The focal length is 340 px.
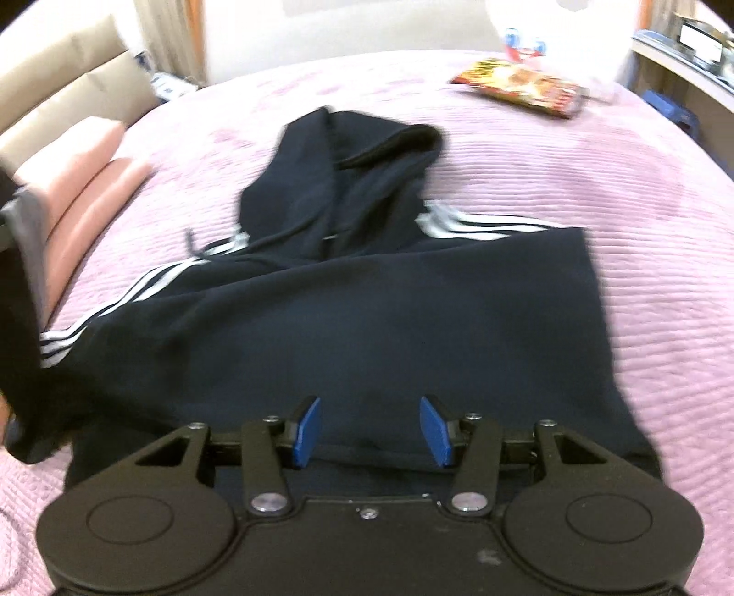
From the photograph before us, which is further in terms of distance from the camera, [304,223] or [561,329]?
[304,223]

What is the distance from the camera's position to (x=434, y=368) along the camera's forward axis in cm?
22.8

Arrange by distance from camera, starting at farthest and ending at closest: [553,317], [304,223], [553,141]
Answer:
[553,141]
[304,223]
[553,317]

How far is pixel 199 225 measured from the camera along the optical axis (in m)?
0.41

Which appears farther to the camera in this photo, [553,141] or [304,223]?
[553,141]

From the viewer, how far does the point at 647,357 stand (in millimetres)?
227

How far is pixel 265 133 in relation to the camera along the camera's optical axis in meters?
0.55

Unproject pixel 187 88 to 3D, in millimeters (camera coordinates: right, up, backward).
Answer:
(-954, 1214, -1275)

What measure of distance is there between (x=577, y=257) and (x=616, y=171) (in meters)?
0.31

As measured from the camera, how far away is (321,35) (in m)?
1.25

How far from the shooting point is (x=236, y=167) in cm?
48.9

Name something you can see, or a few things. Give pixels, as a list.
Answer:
- dark hoodie (357,321)

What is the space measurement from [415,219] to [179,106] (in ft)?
3.67

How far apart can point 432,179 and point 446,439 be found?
37.3 cm

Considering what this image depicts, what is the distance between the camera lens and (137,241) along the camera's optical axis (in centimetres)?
41.9

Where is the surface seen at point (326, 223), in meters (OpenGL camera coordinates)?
(-0.044, 0.099, -0.334)

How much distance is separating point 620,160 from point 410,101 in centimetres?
40.9

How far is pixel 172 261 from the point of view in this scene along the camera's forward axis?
14.75 inches
